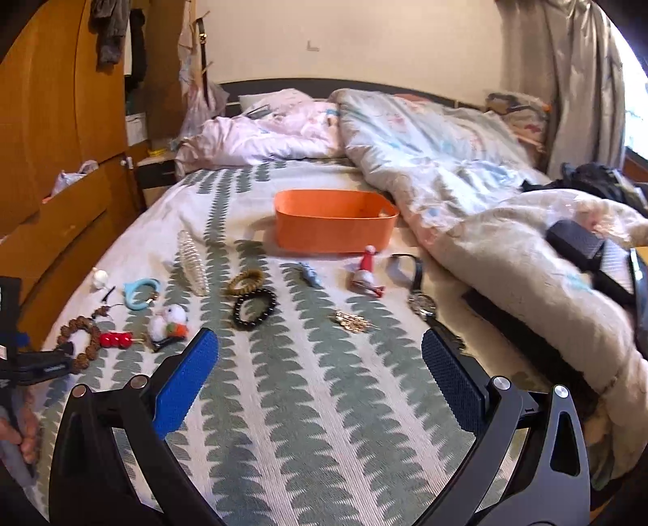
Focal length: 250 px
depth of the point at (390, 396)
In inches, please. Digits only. 8.1
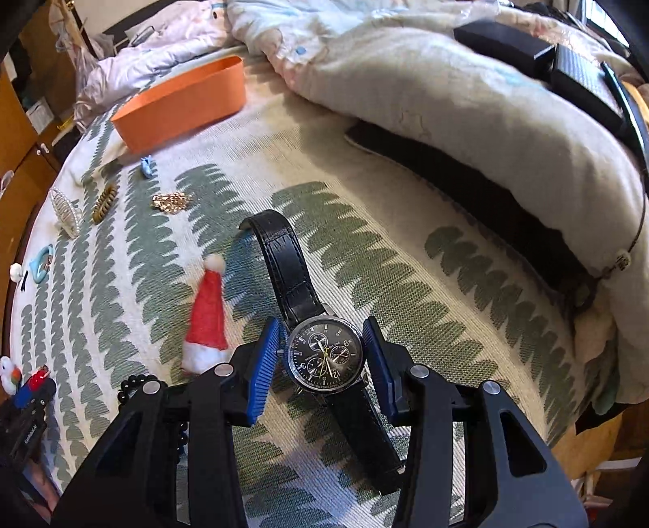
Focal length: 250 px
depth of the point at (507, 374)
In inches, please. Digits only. 4.3
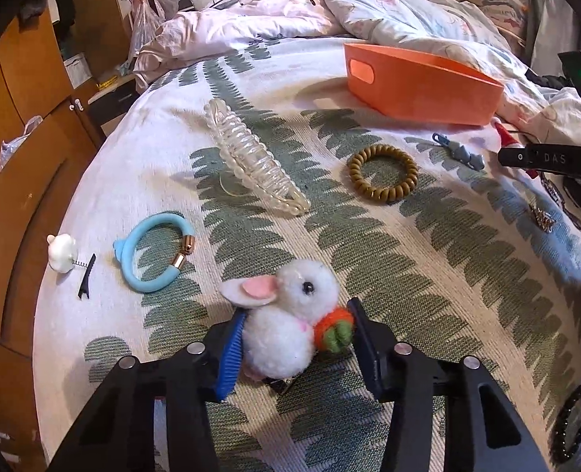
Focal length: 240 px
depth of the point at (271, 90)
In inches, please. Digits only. 12.4
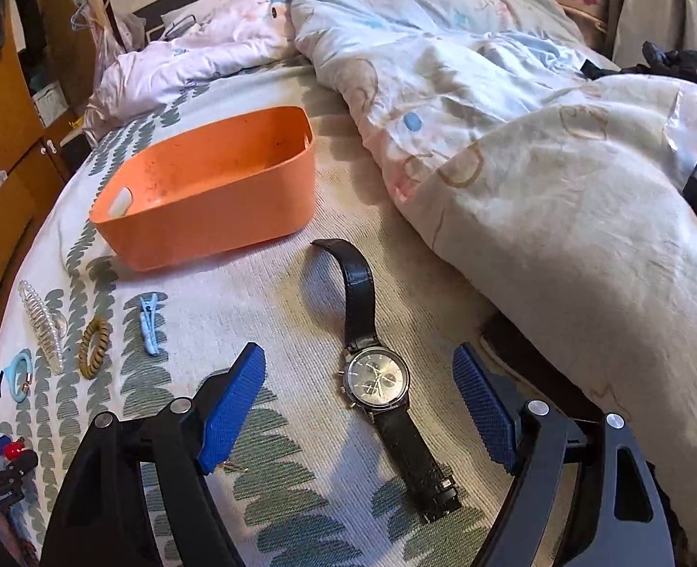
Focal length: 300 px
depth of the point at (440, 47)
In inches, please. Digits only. 10.0
